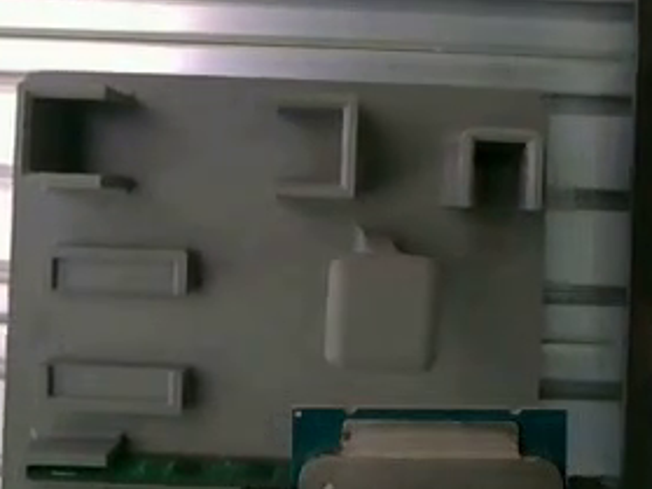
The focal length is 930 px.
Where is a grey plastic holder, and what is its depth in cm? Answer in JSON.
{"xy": [244, 251], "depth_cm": 38.0}
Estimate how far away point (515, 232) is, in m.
0.382
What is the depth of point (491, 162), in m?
0.371
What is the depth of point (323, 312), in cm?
38.0
